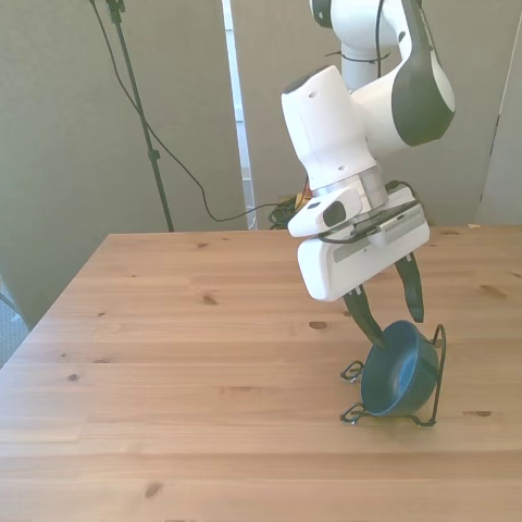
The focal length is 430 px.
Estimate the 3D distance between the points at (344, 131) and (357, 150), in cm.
2.8
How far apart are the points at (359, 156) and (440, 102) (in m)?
0.112
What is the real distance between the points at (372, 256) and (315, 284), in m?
0.086
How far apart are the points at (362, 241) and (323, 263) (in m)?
0.071
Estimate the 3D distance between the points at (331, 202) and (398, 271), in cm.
16.1
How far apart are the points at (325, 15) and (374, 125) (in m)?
0.401
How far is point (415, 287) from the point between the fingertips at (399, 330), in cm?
6.1
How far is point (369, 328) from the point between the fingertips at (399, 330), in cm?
6.2
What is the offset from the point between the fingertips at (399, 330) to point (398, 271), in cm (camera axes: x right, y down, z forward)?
0.2, -7.8, 1.3
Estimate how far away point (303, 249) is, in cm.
50.1
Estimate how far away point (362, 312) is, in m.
0.528
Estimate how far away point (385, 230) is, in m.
0.549
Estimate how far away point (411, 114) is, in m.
0.500
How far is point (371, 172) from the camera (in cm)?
50.5
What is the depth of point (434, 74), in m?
0.497
